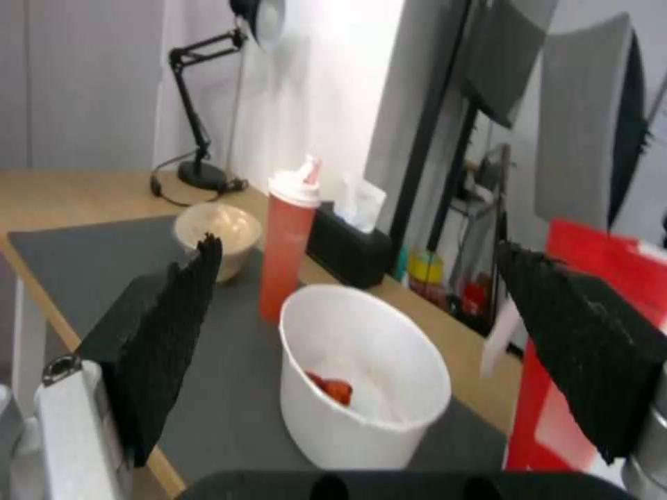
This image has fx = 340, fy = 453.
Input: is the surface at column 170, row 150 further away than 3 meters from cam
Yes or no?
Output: No.
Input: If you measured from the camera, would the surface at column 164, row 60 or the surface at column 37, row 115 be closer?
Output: The surface at column 37, row 115.
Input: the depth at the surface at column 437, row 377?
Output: 0.46 meters.
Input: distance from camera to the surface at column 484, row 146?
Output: 2.71 meters.
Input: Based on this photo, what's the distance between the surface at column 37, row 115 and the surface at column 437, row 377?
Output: 1.31 meters.
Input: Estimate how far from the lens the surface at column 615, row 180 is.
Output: 1.54 meters.
